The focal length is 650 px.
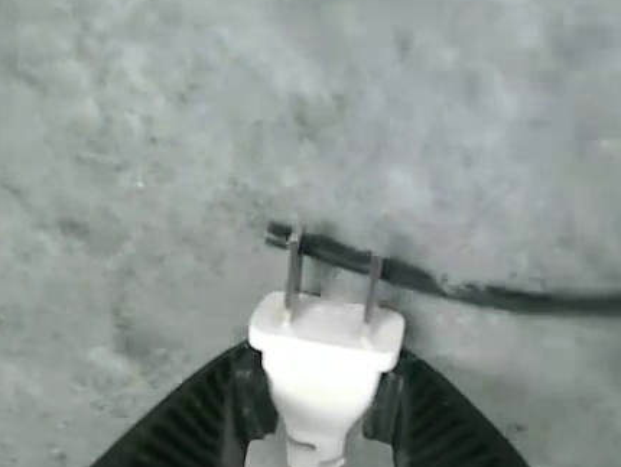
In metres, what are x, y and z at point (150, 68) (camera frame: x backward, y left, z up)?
(-0.101, 0.024, 0.025)

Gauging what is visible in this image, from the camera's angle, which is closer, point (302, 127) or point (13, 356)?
point (302, 127)

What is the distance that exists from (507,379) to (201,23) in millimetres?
81

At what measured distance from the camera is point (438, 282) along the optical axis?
0.111m

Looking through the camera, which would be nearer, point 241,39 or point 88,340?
point 241,39

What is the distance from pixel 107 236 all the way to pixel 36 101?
2.4cm

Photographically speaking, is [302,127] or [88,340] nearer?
[302,127]

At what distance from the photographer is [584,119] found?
0.319 ft

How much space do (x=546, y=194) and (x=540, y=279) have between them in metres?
0.016

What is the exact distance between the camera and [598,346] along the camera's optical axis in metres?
0.114

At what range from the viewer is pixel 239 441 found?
0.104 metres

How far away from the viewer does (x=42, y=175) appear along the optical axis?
4.33 inches

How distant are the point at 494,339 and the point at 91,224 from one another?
7.3cm

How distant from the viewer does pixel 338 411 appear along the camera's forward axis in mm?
113

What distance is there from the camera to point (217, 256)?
0.372 ft

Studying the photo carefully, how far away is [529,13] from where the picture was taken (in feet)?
0.302

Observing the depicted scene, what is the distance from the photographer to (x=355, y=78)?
3.87 inches

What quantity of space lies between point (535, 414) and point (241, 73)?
8.2 centimetres

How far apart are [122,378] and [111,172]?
0.136 feet

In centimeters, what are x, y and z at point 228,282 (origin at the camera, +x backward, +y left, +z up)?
(-11.5, 1.4, -0.9)

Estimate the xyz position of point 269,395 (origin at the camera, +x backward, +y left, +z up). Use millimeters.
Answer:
(-113, 7, -28)
